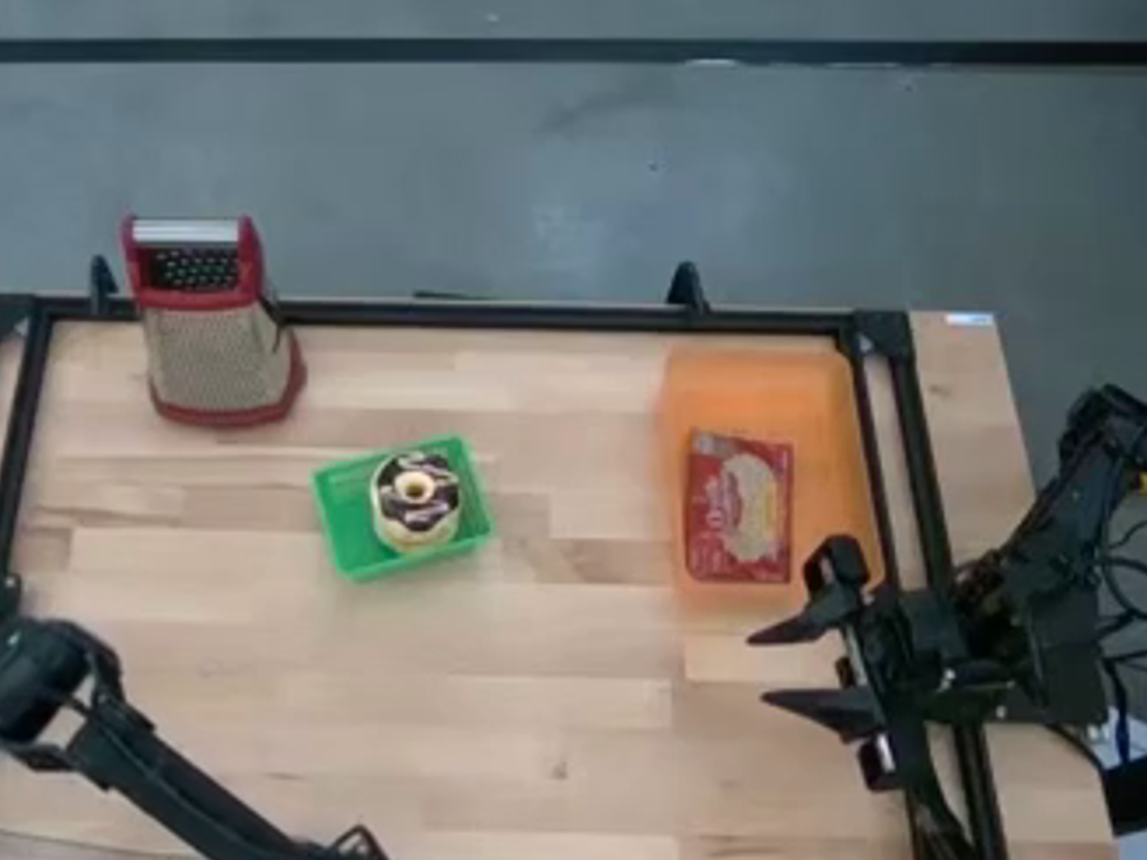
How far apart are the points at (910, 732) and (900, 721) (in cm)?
1.0
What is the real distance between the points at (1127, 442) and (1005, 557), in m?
0.168
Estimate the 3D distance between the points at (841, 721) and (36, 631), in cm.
57.9
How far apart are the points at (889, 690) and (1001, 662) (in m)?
0.087
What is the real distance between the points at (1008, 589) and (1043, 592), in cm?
2.3
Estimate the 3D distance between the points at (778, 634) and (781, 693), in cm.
4.7
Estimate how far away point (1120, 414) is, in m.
0.931
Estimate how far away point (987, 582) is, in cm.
84.8
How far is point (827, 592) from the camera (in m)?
0.849
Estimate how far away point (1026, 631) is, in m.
0.772
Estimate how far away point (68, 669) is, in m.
0.722
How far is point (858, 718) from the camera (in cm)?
81.2
